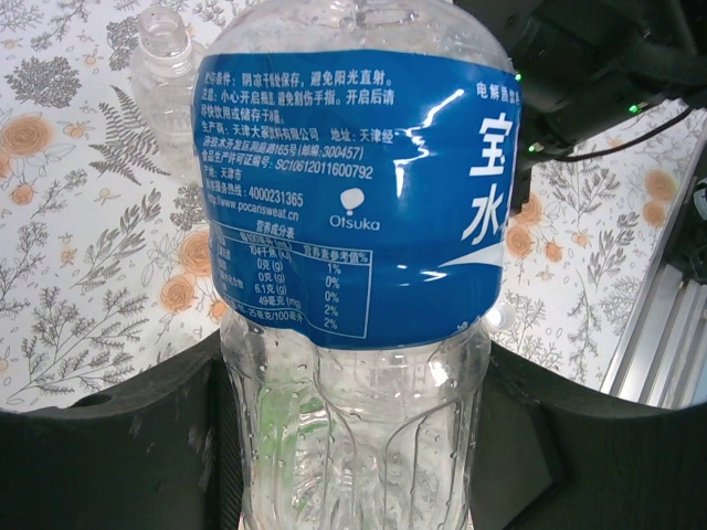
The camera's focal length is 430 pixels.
Query: How far should the jaws open to grab the blue label?
Result: about 5.4 cm
Query: Estimate, in the real 3D scene, the distance from the blue-labelled bottle at pixel column 357, row 122 to the blue label at pixel column 357, row 168.
Result: about 0.6 cm
